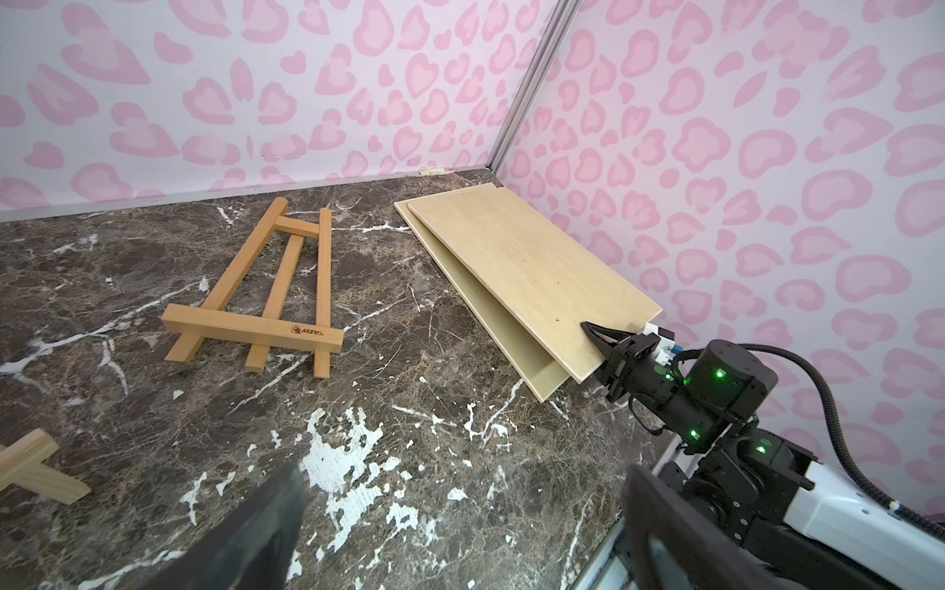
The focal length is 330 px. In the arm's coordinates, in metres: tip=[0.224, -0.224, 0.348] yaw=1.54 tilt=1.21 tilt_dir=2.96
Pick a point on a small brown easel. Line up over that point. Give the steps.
Small brown easel: at (245, 327)
Where the gripper would land: (340, 564)
Offset right in the image ≈ -0.159 m
Offset up in the image ≈ 0.202 m
Image right, in the arm's axes = (cos(yaw), sin(yaw)) = (cos(1.54), sin(1.54)) = (0.031, 1.000)
Image up, in the arm's axes = (-sin(yaw), cos(yaw)) = (-1.000, 0.031)
Move = offset right × image right + offset up × image up = -0.159 × (0.031, 1.000) + 0.202 × (-1.000, 0.031) = (-0.207, -0.153) m
Target = tip + move = (0.224, -0.224) + (-0.207, -0.153) = (0.017, -0.377) m
Distance to move = √((-0.207)² + (-0.153)²) = 0.257 m
Lined up before the move (within 0.02 m)? 0.257 ≥ 0.02, so no
